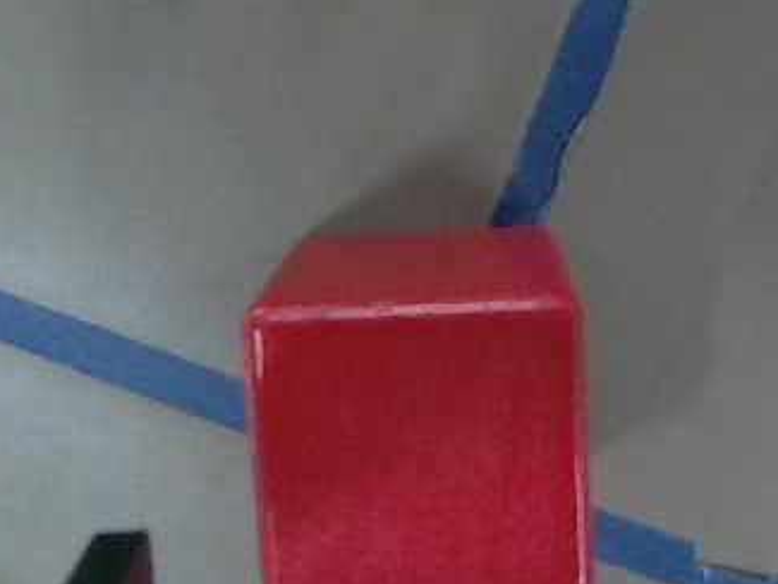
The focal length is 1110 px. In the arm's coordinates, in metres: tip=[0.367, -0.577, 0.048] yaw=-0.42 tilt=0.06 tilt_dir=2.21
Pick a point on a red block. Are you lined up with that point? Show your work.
Red block: pixel (415, 362)
Where the gripper would land: (484, 545)
Error right in the picture ≈ -0.010 m
Error up in the picture ≈ 0.027 m
Picture right, in the arm's axes = (cos(yaw), sin(yaw)) = (cos(-0.42), sin(-0.42)) = (0.913, -0.408)
Picture up, in the arm's axes = (-sin(yaw), cos(yaw)) = (0.408, 0.913)
Move = error right × picture right + error up × picture up = -0.010 × (0.913, -0.408) + 0.027 × (0.408, 0.913) = (0.002, 0.029) m
Target = tip + move = (0.367, -0.577) + (0.002, 0.029) = (0.369, -0.548) m
Length of the move = √(0.002² + 0.029²) = 0.029 m
Lined up (within 0.02 m)? 0.029 ≥ 0.02, so no
